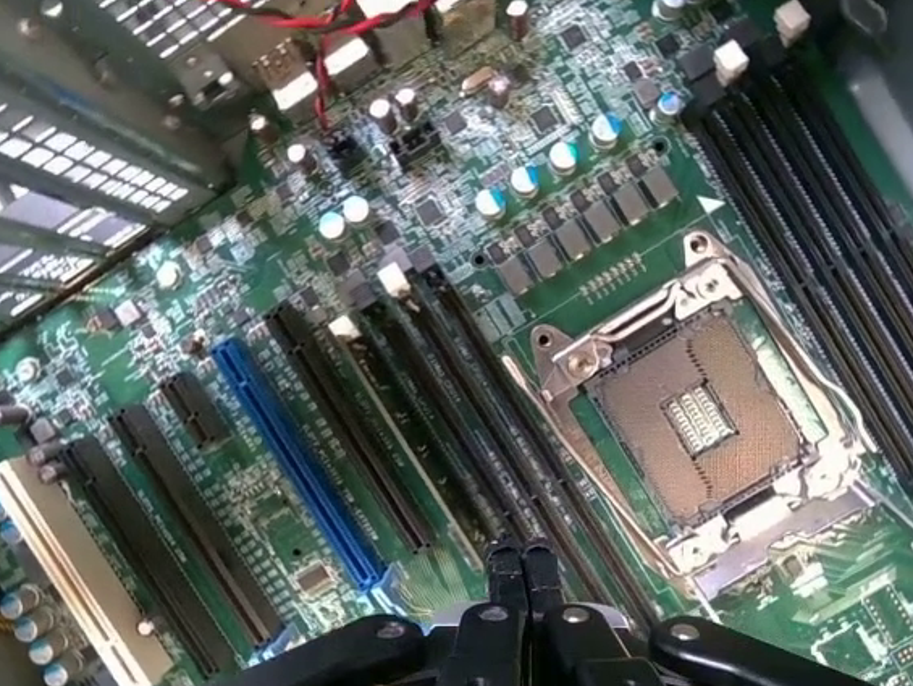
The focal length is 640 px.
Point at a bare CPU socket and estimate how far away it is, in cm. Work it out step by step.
Location: (697, 416)
Endpoints: (652, 343), (749, 494)
Apparent size = √((749 − 652)² + (494 − 343)²) = 179 px
Real size ≈ 5.7 cm
Depth = focal length × real size ÷ apparent size = 640 × 5.7 ÷ 179 = 20.4 cm
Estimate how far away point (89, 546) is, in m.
0.21
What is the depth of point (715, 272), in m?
0.19
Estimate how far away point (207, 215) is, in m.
0.21
